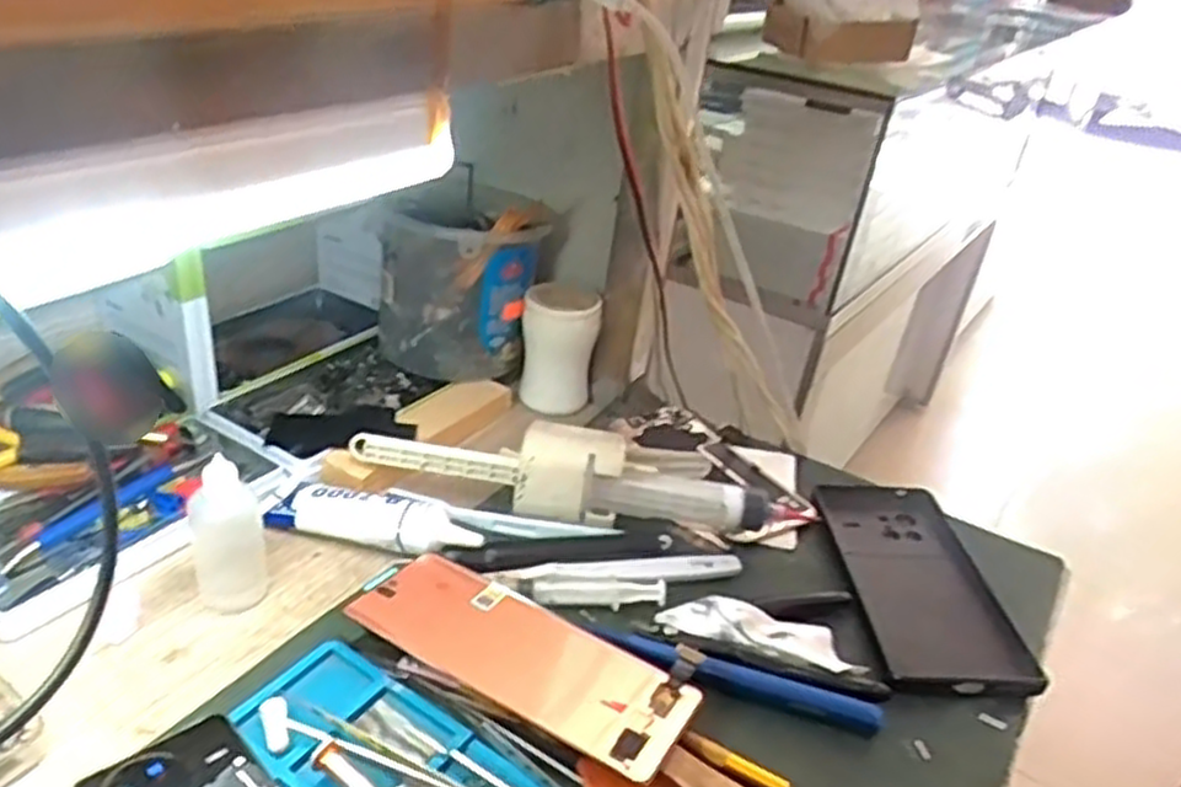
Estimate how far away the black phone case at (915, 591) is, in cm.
50.7
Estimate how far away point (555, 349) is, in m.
0.617
